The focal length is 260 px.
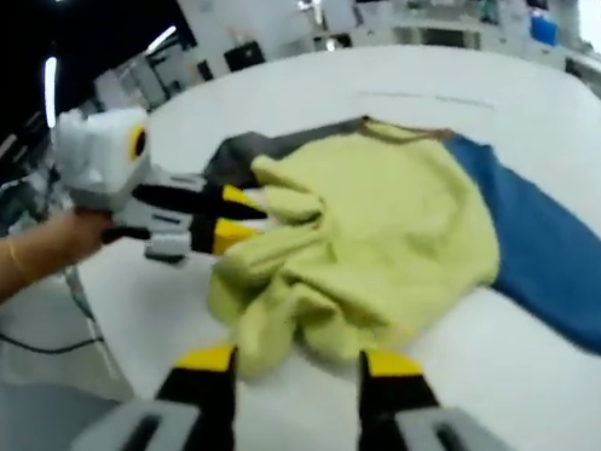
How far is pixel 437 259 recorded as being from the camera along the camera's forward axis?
0.17 m

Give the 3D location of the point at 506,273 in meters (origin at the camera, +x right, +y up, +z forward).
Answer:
(0.155, -0.035, 0.143)

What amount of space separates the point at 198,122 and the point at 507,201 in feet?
2.47

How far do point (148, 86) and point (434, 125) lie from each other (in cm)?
630.3

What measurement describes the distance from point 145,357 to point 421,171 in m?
0.34

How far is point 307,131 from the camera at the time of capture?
1.266 feet

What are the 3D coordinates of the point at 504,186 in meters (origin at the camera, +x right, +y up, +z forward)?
(0.206, 0.040, 0.193)

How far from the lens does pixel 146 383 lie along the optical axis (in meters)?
0.17

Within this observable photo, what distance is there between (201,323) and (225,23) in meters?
3.11

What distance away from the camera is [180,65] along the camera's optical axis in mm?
4375

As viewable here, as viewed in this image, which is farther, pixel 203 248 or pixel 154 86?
pixel 154 86

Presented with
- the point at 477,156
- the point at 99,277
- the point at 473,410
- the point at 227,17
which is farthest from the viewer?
the point at 227,17

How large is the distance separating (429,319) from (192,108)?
42.15 inches

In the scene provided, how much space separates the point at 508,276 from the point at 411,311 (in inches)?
3.32

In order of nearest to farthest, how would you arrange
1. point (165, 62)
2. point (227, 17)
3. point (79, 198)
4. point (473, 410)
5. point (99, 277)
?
point (473, 410), point (79, 198), point (99, 277), point (227, 17), point (165, 62)

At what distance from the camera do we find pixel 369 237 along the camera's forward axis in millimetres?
206

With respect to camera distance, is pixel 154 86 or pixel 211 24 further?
pixel 154 86

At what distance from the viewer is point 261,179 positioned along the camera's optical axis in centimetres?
30.8

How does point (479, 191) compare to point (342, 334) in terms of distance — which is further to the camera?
point (479, 191)

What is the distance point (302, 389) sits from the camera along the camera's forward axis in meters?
0.14

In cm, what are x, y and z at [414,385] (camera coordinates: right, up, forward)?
(4.0, -5.5, 6.9)

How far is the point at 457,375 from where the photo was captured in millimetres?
115

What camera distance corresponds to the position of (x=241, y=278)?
171 millimetres
